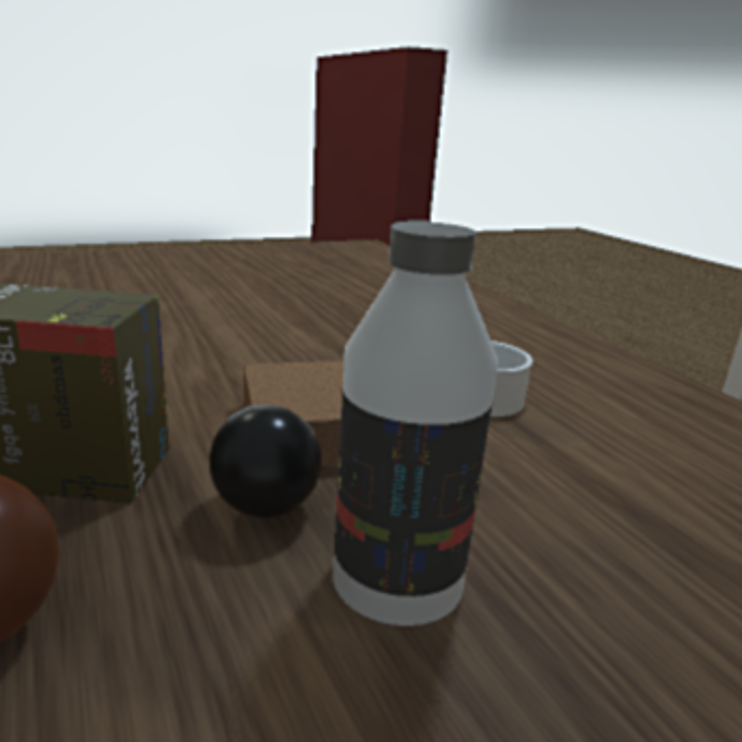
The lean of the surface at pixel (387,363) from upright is 28°.
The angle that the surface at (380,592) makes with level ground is 89°.
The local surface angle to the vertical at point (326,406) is 90°.
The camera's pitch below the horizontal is 22°.
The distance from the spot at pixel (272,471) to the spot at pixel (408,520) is 8 cm.
